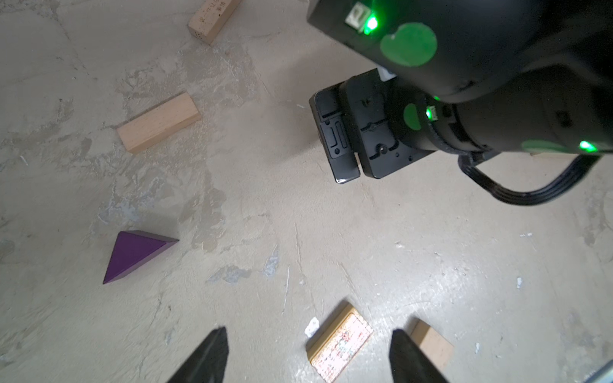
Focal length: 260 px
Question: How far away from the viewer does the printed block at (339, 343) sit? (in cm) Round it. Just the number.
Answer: 24

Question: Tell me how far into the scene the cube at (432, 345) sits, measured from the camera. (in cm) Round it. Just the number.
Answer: 25

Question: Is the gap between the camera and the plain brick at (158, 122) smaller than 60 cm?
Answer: yes

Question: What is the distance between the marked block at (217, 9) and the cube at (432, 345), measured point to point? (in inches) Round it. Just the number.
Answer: 15

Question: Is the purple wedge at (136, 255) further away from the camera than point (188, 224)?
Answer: no

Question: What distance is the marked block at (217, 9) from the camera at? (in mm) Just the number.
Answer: 271

